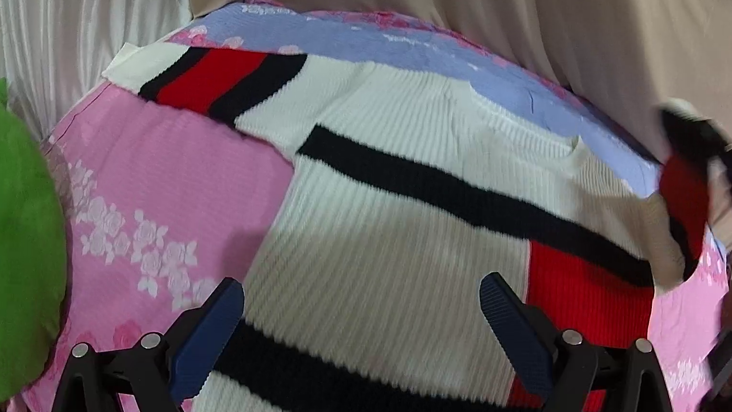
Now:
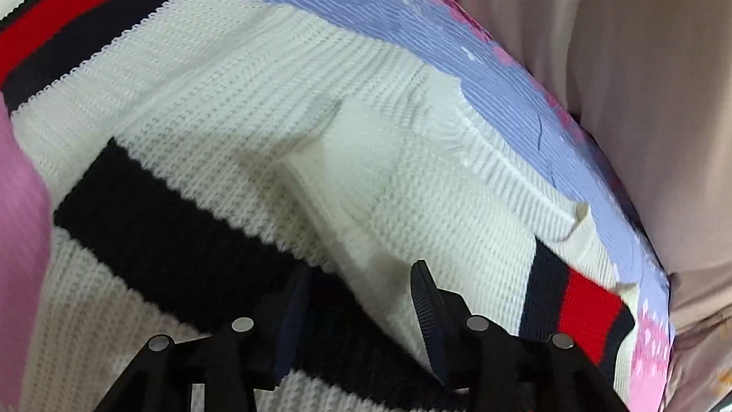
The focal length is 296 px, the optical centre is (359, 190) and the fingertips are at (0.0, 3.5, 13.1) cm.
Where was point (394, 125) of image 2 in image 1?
[440, 109]
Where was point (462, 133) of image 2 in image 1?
[477, 110]
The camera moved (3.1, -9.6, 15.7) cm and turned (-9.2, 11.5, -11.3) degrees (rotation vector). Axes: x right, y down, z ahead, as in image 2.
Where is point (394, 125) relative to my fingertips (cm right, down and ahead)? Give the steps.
In image 1: (440, 109)
Lens distortion: too large to triangulate
Depth by eye ≈ 16.2 cm
Right of the camera = (x - centre x) * depth / focal length = (394 - 359) * 16.2 / 296 = 1.9 cm
Down from the camera = (y - centre y) * depth / focal length = (125 - 190) * 16.2 / 296 = -3.6 cm
From the fingertips = (right, down, depth) - fingertips = (1.9, -3.6, 16.2) - (0.0, 3.5, 13.1) = (1.9, -7.1, 3.1) cm
Between the fingers? no
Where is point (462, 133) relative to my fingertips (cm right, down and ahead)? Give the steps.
In image 1: (477, 110)
Lens distortion: too large to triangulate
Depth by eye ≈ 20.0 cm
Right of the camera ≈ 7.3 cm
Down from the camera ≈ -4.1 cm
From the fingertips = (right, down, depth) - fingertips = (7.3, -4.1, 20.0) - (0.0, 3.5, 13.1) = (7.3, -7.6, 6.9) cm
Between the fingers? no
